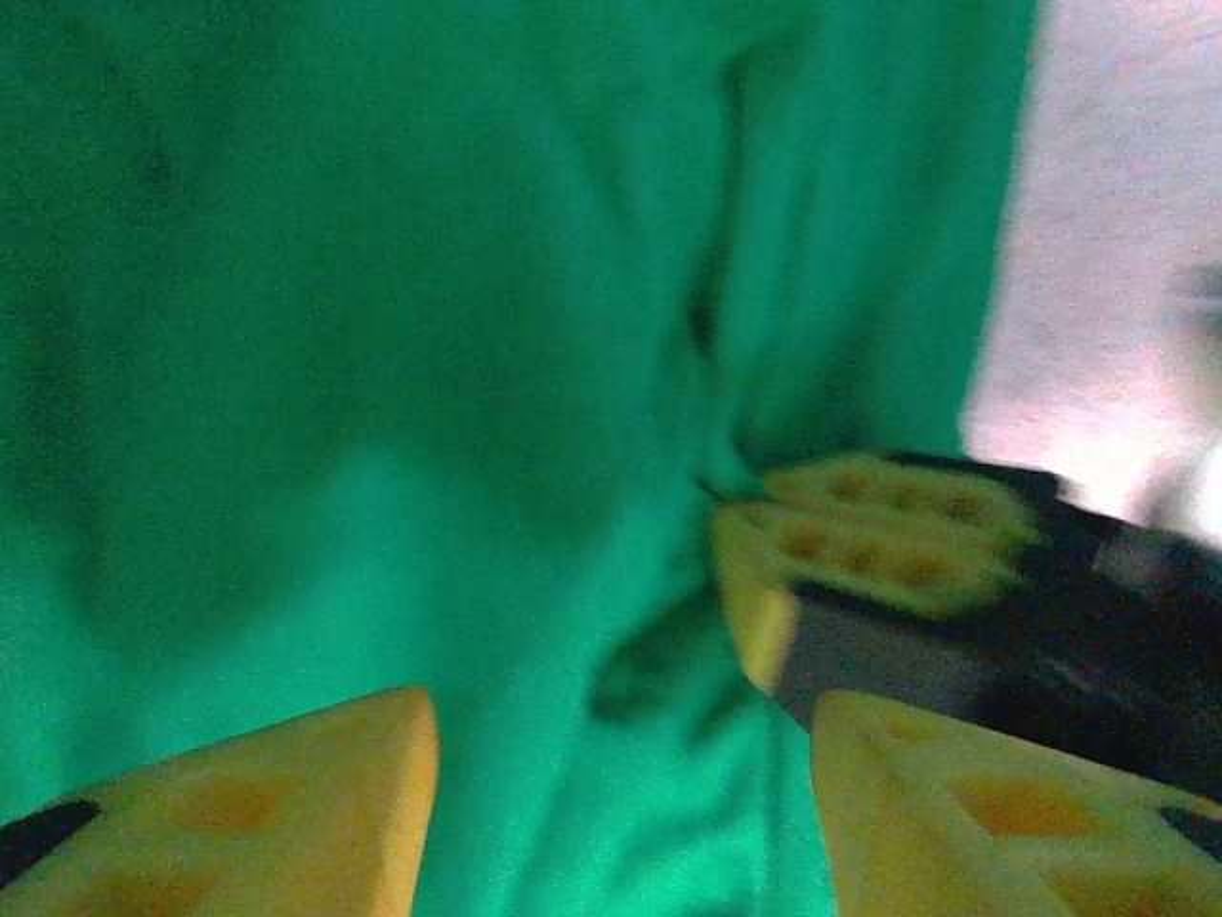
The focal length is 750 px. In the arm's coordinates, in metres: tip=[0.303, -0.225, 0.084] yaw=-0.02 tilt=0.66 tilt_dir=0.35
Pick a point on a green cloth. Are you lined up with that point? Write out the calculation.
Green cloth: pixel (401, 304)
Where the gripper would land if lowered straight down: (438, 575)
Offset right in the image: about -0.003 m
Offset up in the image: about 0.051 m
Image right, in the arm's axes = (cos(yaw), sin(yaw)) = (cos(-0.02), sin(-0.02)) = (1.000, -0.020)
Image up, in the arm's axes = (-sin(yaw), cos(yaw)) = (0.020, 1.000)
Move = offset right * image right + offset up * image up = -0.003 * (1.000, -0.020) + 0.051 * (0.020, 1.000) = (-0.002, 0.051) m
New position = tip + move = (0.303, -0.225) + (-0.002, 0.051) = (0.301, -0.174) m
Length of the move = sqrt((-0.002)^2 + 0.051^2) = 0.051 m
Lined up (within 0.02 m)? 0.051 >= 0.02, so no
